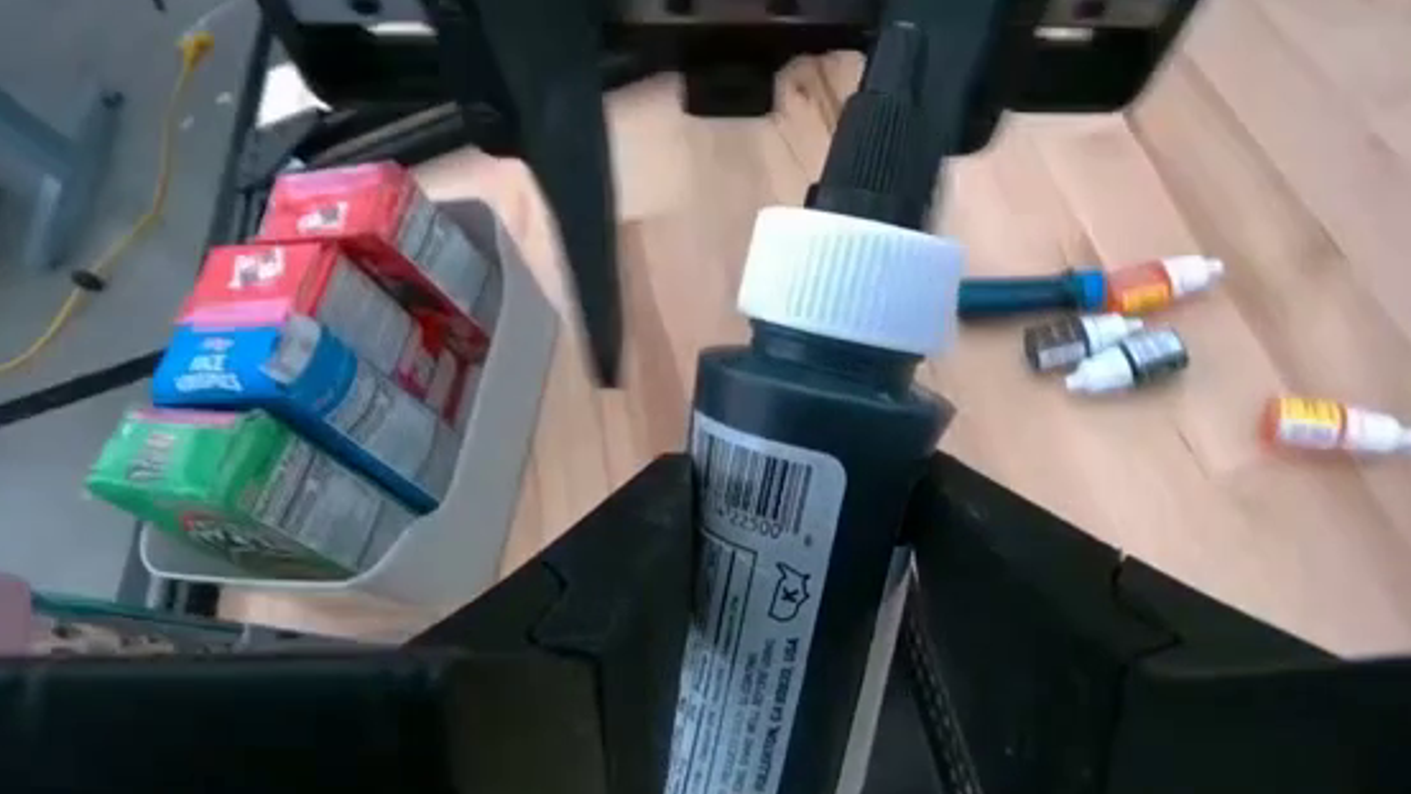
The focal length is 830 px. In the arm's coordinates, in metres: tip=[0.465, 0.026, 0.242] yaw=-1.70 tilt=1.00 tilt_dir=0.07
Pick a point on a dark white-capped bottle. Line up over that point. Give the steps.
Dark white-capped bottle: at (807, 488)
Where the gripper would land: (807, 499)
Gap right in the picture: about 0.003 m
Gap up in the picture: about -0.008 m
Picture right, in the arm's axes = (cos(yaw), sin(yaw)) = (cos(-1.70), sin(-1.70)) = (-0.129, -0.992)
Picture up, in the arm's axes = (-sin(yaw), cos(yaw)) = (0.992, -0.129)
Move = gap right * picture right + gap up * picture up = 0.003 * (-0.129, -0.992) + (-0.008) * (0.992, -0.129) = (-0.008, -0.002) m
Target = tip + move = (0.465, 0.026) + (-0.008, -0.002) = (0.457, 0.024) m
Length of the move = sqrt((-0.008)^2 + (-0.002)^2) = 0.008 m
Lined up before the move (within 0.02 m)? 0.008 < 0.02, so yes
